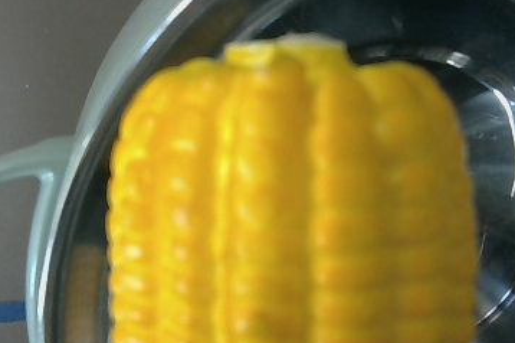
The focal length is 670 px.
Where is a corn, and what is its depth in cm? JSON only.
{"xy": [291, 221], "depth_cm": 9.1}
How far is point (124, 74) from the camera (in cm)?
15.3
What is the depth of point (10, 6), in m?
0.28
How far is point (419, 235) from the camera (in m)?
0.09
